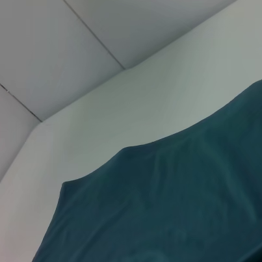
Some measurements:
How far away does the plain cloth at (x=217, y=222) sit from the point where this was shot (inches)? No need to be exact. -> About 17 inches.
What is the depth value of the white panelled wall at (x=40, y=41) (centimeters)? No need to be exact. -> About 105 centimeters.
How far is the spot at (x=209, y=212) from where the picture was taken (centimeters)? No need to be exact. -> About 44 centimeters.
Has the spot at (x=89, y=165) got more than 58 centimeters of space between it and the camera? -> Yes.
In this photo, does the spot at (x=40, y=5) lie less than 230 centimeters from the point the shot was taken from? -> Yes.
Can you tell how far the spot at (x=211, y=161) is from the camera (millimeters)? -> About 503 millimeters.
